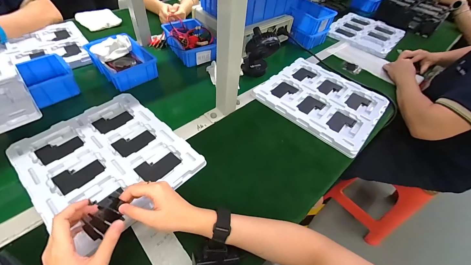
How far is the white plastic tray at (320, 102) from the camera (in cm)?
63.0
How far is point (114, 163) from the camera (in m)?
0.448
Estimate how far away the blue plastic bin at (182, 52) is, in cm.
74.0
